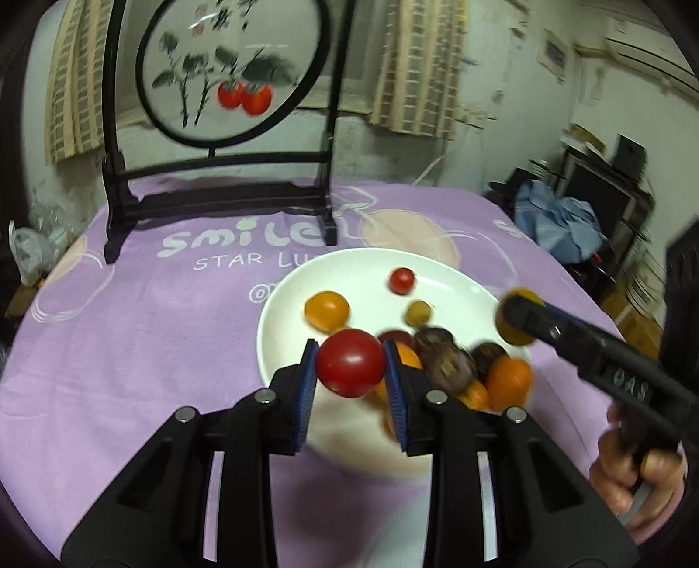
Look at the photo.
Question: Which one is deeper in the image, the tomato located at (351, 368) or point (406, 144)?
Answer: Point (406, 144).

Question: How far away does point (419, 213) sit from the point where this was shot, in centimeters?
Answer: Roughly 45.6 centimeters.

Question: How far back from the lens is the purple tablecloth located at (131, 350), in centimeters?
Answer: Roughly 18.5 centimeters.

